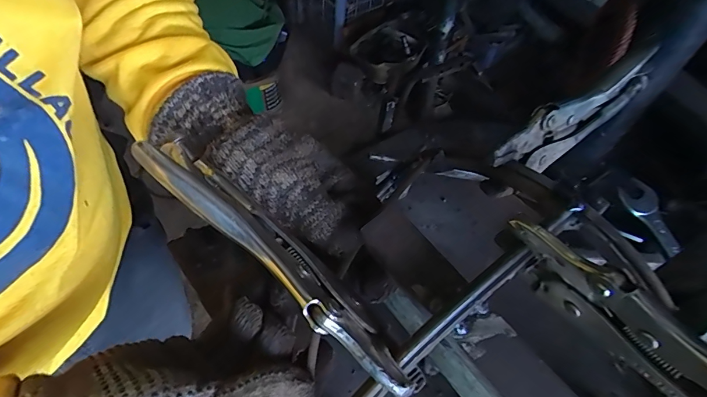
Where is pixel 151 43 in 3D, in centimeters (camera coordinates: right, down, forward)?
(-12.8, -9.8, 26.0)

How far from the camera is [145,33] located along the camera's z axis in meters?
0.270

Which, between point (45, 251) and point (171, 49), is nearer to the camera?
point (45, 251)

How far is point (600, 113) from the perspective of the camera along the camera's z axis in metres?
0.291

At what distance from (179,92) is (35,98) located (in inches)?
2.78

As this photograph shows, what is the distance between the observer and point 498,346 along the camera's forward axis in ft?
0.656

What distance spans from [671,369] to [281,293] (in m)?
0.185

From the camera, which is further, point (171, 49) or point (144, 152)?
point (171, 49)

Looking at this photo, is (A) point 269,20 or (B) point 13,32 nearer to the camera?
(B) point 13,32

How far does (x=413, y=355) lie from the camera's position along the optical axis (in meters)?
0.192

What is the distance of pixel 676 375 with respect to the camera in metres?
0.167

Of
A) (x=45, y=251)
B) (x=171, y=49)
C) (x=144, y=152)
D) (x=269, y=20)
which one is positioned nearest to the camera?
(x=144, y=152)

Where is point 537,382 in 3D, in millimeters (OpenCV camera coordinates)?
(87, 86, 192)

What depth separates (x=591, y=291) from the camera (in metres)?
0.185

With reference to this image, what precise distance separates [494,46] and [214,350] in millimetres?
1580

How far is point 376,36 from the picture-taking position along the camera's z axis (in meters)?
1.549

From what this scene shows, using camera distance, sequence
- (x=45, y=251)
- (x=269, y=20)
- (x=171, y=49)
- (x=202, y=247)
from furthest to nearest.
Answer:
(x=269, y=20), (x=202, y=247), (x=171, y=49), (x=45, y=251)

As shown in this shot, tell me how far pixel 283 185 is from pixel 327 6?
5.166ft

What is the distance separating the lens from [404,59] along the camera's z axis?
4.813 ft

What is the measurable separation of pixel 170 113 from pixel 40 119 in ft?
0.216

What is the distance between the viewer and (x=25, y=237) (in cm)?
20.2

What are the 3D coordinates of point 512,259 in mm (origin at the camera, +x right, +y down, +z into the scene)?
(79, 30, 204)

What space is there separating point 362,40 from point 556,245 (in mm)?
1523
